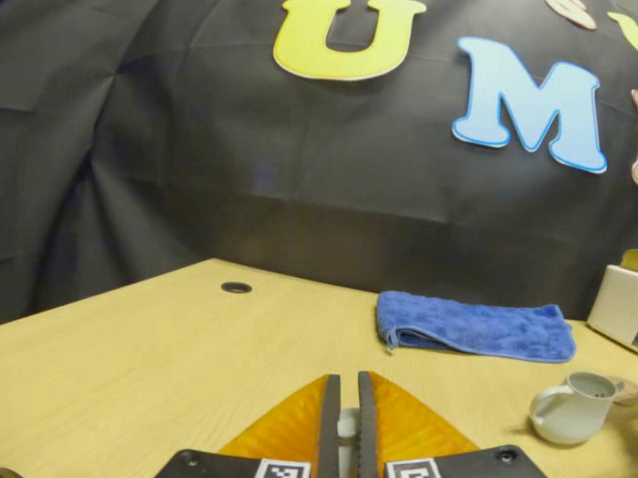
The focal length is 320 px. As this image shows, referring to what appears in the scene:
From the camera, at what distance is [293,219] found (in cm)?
60.1

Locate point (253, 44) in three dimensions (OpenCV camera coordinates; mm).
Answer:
(-153, -477, 529)

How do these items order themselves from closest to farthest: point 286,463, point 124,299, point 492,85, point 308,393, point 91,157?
point 286,463
point 308,393
point 124,299
point 492,85
point 91,157

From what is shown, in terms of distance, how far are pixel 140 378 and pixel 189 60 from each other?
68.5cm

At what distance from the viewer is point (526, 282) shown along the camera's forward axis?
0.527 metres

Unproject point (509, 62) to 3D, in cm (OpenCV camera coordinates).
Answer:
(41.2, -45.0, 47.3)

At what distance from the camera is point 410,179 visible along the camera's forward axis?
1.805 ft

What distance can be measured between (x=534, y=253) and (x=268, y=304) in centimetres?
52.7

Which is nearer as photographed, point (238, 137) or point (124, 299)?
point (124, 299)

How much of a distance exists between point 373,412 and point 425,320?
1.110 feet

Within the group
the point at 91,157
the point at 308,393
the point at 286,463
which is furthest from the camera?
the point at 91,157

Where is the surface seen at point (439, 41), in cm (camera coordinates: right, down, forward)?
(25.6, -50.3, 50.9)

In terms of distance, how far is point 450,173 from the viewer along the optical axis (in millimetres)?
534

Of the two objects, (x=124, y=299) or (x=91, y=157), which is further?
(x=91, y=157)

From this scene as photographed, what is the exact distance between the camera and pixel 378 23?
507 mm

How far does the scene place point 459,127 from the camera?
0.518 meters

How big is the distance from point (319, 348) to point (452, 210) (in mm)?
383

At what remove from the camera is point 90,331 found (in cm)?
26.6

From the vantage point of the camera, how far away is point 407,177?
0.551 m

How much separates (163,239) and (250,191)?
0.805ft

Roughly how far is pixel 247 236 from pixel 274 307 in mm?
223

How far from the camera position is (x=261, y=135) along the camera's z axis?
0.565 m
